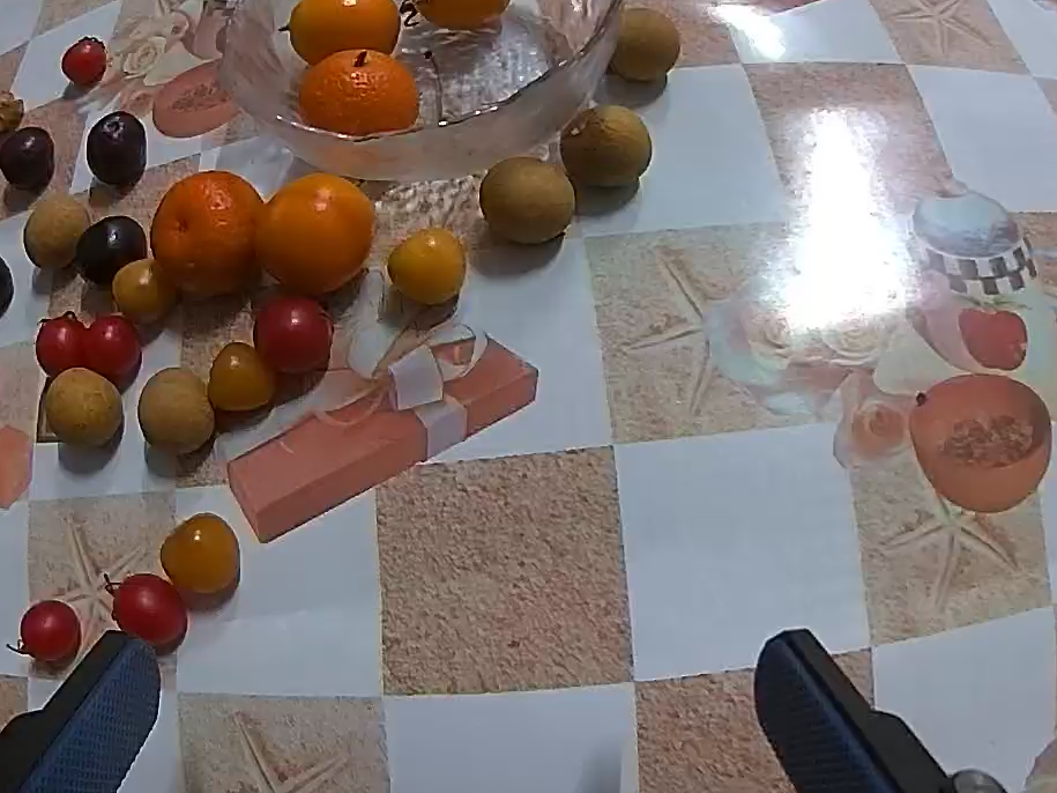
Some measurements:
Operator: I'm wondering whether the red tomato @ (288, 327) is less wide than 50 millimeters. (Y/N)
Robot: Y.
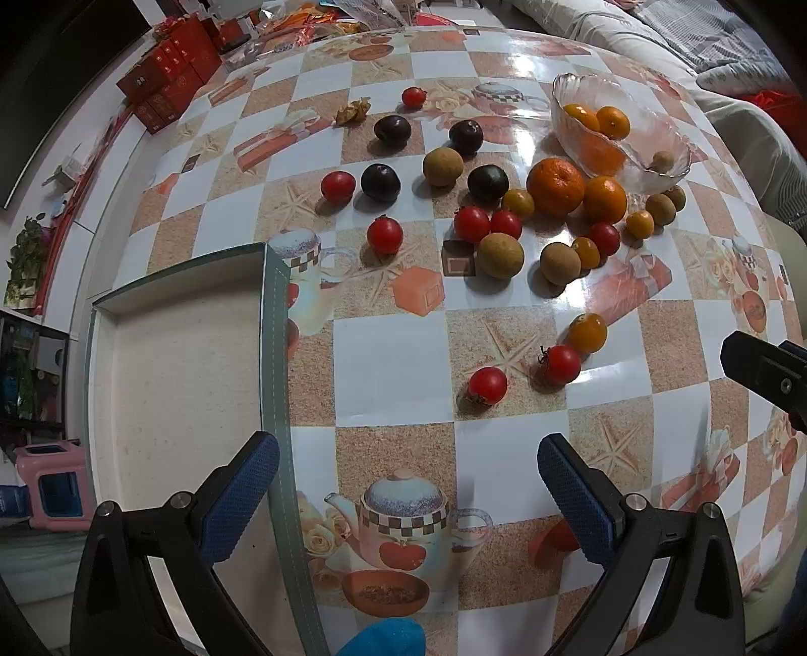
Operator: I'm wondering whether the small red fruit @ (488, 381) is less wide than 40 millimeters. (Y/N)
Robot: Y.
